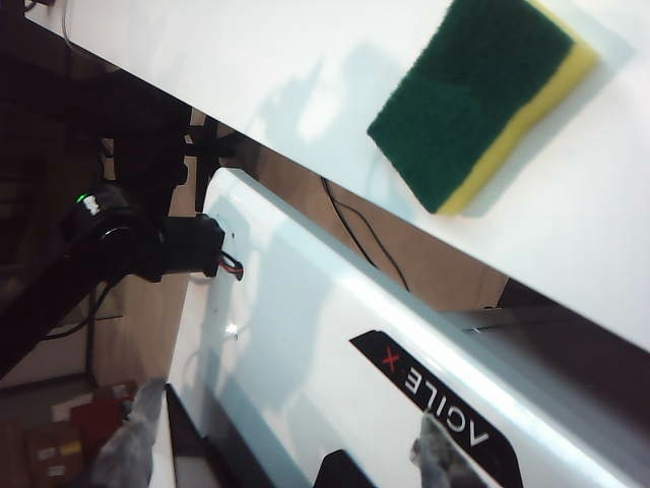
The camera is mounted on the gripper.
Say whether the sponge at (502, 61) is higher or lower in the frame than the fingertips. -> higher
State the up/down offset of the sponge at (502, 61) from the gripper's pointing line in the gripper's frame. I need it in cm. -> up by 4.1 centimetres
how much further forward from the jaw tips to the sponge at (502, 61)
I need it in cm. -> ~16.4 centimetres
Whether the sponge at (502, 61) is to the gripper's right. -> yes
